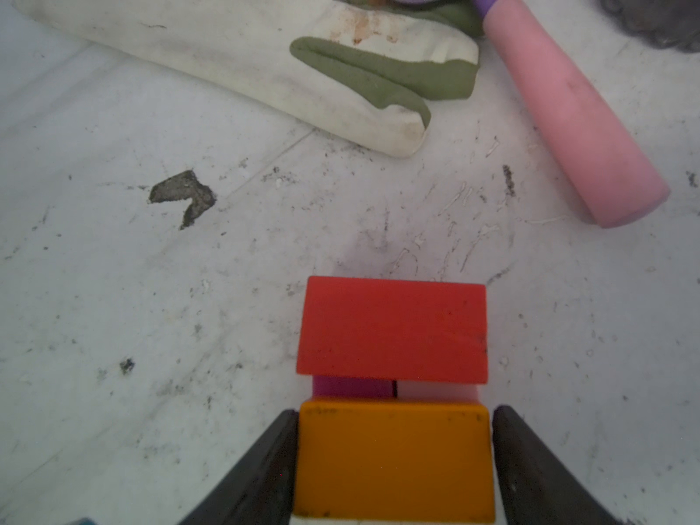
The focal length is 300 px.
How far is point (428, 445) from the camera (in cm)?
8.6
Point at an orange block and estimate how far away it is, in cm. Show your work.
Position in the image: (391, 460)
Edge pixels: (297, 457), (491, 462)
Size in pixels = √((491 − 297)² + (462 − 457)²) = 194 px
Physical size ≈ 5.6 cm
Depth = focal length × physical size ÷ size in pixels = 300 × 5.6 ÷ 194 = 8.7 cm
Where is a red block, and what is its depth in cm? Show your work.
Position in the image: (379, 329)
Edge pixels: (302, 325), (486, 334)
Size in pixels = √((486 − 302)² + (334 − 325)²) = 184 px
Physical size ≈ 5.9 cm
Depth = focal length × physical size ÷ size in pixels = 300 × 5.9 ÷ 184 = 9.6 cm
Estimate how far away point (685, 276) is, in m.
0.126
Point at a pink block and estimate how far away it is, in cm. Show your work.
Position in the image: (327, 387)
Edge pixels: (313, 386), (392, 388)
Size in pixels = √((392 − 313)² + (388 − 386)²) = 79 px
Physical size ≈ 2.6 cm
Depth = focal length × physical size ÷ size in pixels = 300 × 2.6 ÷ 79 = 9.9 cm
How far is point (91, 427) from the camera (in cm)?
11.8
